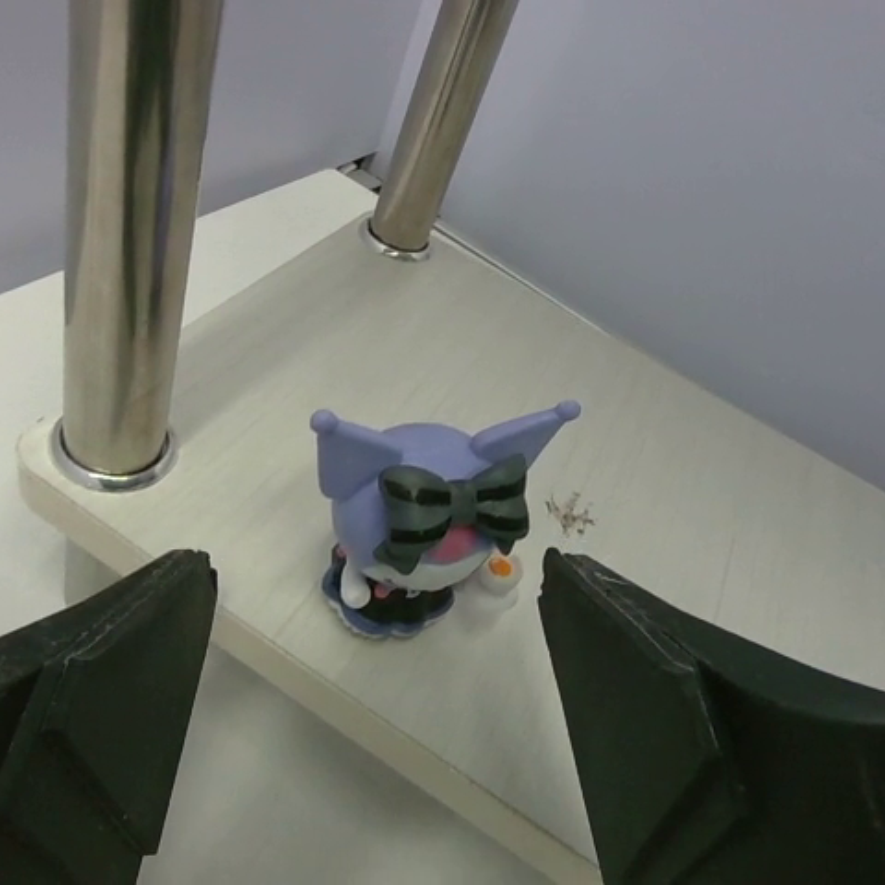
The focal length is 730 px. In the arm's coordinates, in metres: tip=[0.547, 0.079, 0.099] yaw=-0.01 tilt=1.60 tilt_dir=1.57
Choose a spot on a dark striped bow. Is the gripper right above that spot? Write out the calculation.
Dark striped bow: pixel (424, 522)
Where the gripper would land: (365, 531)
Offset right in the image ≈ 0.007 m
Offset up in the image ≈ -0.008 m
Image right, in the arm's axes = (cos(yaw), sin(yaw)) = (cos(-0.01), sin(-0.01)) = (1.000, -0.010)
Image up, in the arm's axes = (-sin(yaw), cos(yaw)) = (0.010, 1.000)
Move = offset right * image right + offset up * image up = 0.007 * (1.000, -0.010) + (-0.008) * (0.010, 1.000) = (0.007, -0.008) m
Goal = tip + move = (0.547, 0.079) + (0.007, -0.008) = (0.554, 0.071) m
Length of the move = sqrt(0.007^2 + (-0.008)^2) = 0.011 m
Lined up (within 0.02 m)? 0.011 < 0.02, so yes
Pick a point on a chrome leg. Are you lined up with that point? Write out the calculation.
Chrome leg: pixel (129, 242)
Where the gripper would land: (365, 531)
Offset right in the image ≈ -0.055 m
Offset up in the image ≈ 0.033 m
Image right, in the arm's axes = (cos(yaw), sin(yaw)) = (cos(-0.01), sin(-0.01)) = (1.000, -0.010)
Image up, in the arm's axes = (-sin(yaw), cos(yaw)) = (0.010, 1.000)
Move = offset right * image right + offset up * image up = -0.055 * (1.000, -0.010) + 0.033 * (0.010, 1.000) = (-0.055, 0.034) m
Goal = tip + move = (0.547, 0.079) + (-0.055, 0.034) = (0.492, 0.113) m
Length of the move = sqrt((-0.055)^2 + 0.034^2) = 0.065 m
Lined up (within 0.02 m)? 0.065 >= 0.02, so no
